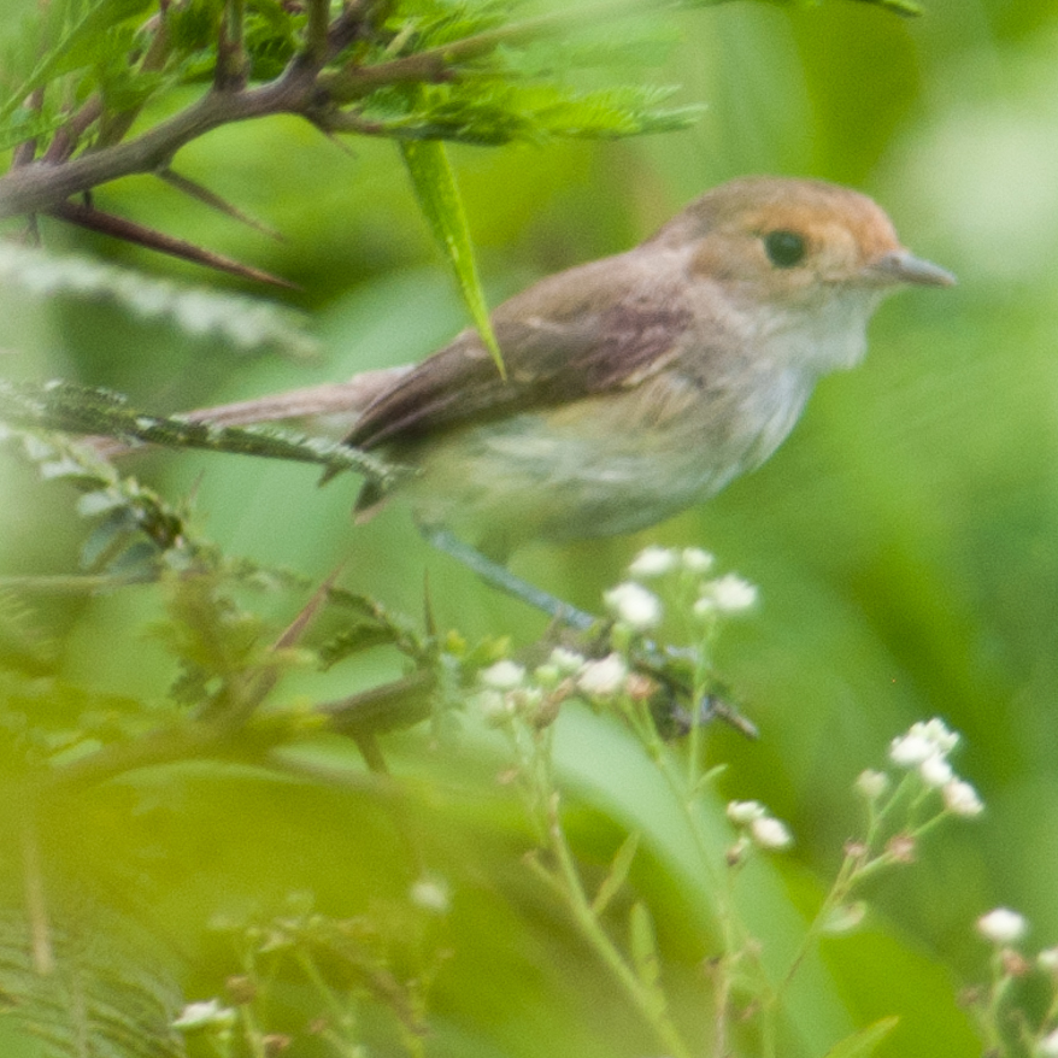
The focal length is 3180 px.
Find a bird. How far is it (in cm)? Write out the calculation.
Pixel: (628, 369)
Opposite edges: (362, 495), (910, 251)
Size in pixels = sqrt((910 - 362)**2 + (495 - 251)**2) = 600 px
True size ~ 7.4 cm
Distance from the camera = focal length * true size / size in pixels = 3180 * 7.4 / 600 = 39.2 cm
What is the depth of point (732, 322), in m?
0.390
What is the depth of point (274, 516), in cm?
52.8
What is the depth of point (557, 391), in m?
0.396
